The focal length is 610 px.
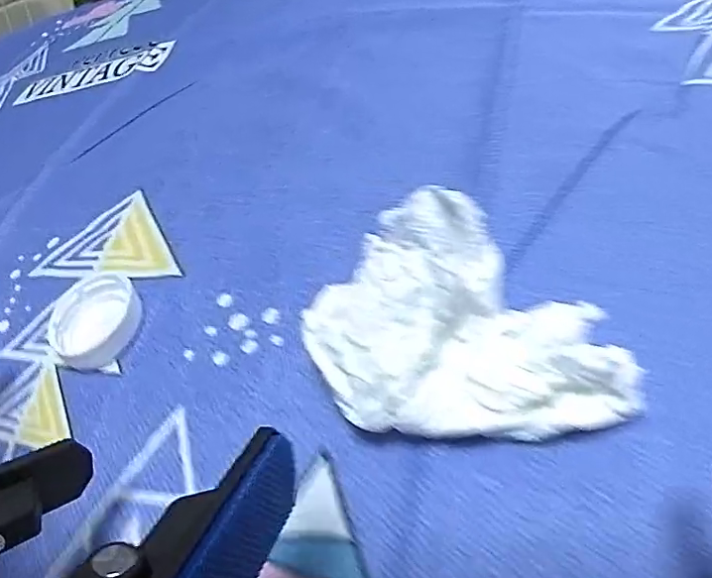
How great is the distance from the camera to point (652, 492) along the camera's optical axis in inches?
5.25

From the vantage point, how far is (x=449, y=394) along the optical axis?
6.00 inches

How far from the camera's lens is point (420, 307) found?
15.4cm

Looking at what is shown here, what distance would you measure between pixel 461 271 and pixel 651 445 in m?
0.068

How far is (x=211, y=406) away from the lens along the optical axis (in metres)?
0.188

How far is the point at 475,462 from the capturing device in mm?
153

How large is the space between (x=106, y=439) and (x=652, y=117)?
24.8 centimetres

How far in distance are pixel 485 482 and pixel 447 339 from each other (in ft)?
0.125

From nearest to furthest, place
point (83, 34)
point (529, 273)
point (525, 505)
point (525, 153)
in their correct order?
1. point (525, 505)
2. point (529, 273)
3. point (525, 153)
4. point (83, 34)

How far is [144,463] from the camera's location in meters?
0.181

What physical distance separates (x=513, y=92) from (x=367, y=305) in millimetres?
157

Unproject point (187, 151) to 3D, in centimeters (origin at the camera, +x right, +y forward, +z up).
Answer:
(-8.9, 30.2, 6.9)

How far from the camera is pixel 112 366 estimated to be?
0.697ft

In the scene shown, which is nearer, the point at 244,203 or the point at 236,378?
the point at 236,378

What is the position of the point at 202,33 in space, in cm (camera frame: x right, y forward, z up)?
(-12.3, 42.4, 18.7)

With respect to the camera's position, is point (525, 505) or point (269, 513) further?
point (525, 505)

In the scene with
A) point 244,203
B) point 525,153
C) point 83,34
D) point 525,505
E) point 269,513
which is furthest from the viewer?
point 83,34

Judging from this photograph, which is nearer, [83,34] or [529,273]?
[529,273]

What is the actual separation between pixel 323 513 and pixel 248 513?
60mm

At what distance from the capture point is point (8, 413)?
0.212 meters

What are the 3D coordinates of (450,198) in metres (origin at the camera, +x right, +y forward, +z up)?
(0.025, 0.159, 0.024)

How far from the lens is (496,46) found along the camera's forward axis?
0.302 metres

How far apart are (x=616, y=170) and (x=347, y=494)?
0.154 m
